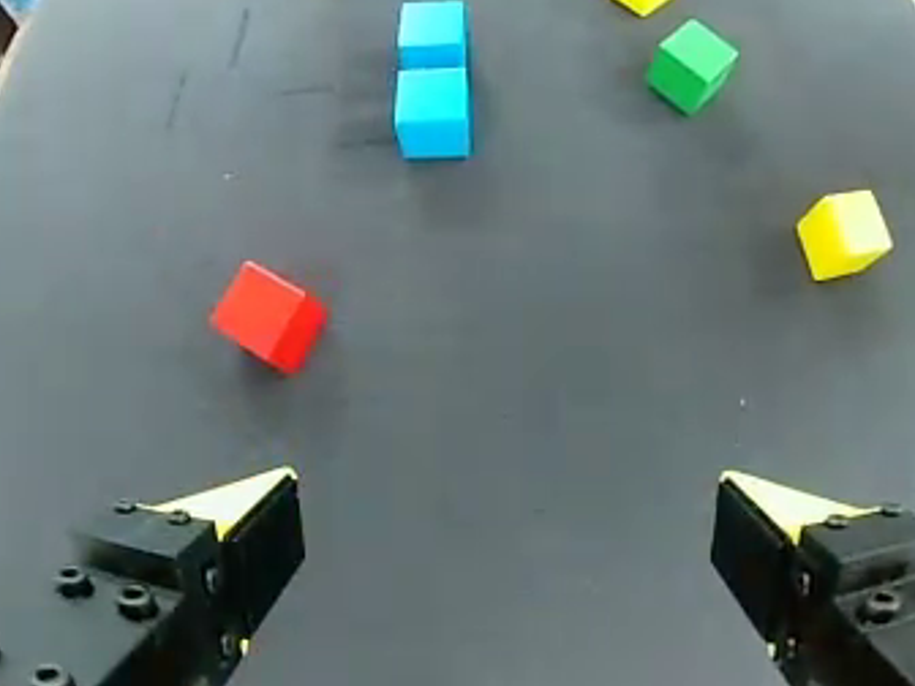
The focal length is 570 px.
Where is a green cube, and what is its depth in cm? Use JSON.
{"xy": [693, 61], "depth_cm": 24.6}
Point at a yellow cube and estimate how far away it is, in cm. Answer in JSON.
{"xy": [845, 238], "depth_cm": 21.5}
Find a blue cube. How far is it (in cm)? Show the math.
Pixel: (434, 129)
Edges: (432, 69), (432, 159)
Size in pixels = 159 - 69 = 90 px
True size ≈ 4.0 cm
Distance = focal length × true size / size in pixels = 570 × 4.0 / 90 = 25.3 cm
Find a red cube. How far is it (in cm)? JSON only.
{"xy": [270, 314], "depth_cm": 20.3}
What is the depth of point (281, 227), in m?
0.245
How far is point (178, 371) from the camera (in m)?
0.221
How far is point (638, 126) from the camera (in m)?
0.267
